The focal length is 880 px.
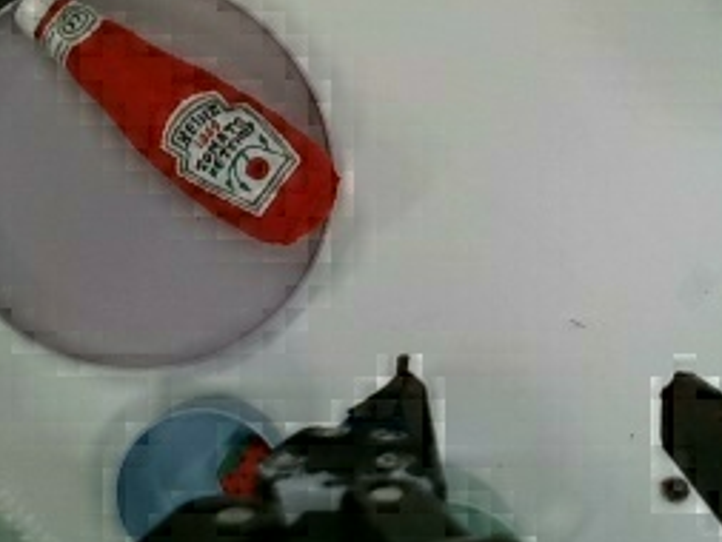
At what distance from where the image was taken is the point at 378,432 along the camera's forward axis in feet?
0.44

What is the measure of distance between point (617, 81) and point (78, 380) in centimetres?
32.8

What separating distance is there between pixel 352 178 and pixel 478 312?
9.8 centimetres

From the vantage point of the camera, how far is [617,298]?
45.8cm

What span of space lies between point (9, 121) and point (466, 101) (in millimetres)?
242

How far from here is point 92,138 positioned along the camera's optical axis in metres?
0.47

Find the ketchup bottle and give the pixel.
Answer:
[195, 141]

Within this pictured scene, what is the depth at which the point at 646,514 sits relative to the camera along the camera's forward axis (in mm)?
457

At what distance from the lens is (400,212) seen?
1.533ft

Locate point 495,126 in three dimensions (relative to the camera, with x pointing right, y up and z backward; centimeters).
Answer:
(7.2, 7.8, -46.9)

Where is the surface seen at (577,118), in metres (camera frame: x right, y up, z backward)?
(0.116, 0.082, -0.464)

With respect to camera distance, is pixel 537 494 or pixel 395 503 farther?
pixel 537 494

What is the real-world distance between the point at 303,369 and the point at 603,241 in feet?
0.56

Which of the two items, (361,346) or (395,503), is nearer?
(395,503)

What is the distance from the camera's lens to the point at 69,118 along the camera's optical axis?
467 millimetres

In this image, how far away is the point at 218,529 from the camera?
0.336ft

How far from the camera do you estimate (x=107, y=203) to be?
1.530 ft
